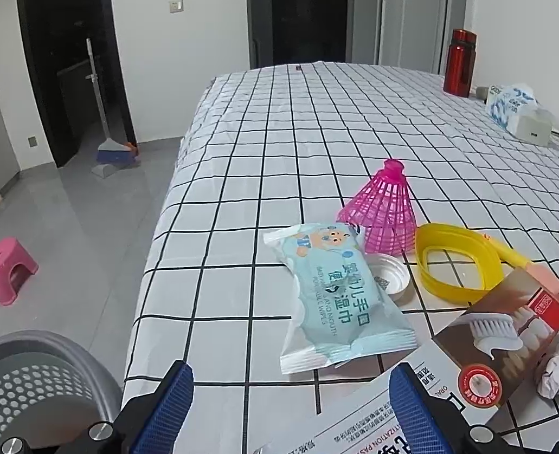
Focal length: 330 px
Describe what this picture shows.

A two-fingered gripper hovers over a long table with a white checked cloth, holding assorted household items in a room with a grey floor.

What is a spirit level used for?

It is used to check whether a surface is perfectly horizontal or vertical.

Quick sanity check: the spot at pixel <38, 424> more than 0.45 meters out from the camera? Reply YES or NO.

NO

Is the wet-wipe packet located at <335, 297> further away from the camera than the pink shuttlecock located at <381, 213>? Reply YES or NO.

NO

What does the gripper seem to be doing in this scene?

It seems to be reaching over a table to pick up or sort the small items lying there.

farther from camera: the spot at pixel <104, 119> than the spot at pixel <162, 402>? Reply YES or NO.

YES

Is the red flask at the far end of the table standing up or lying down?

The red flask is standing upright.

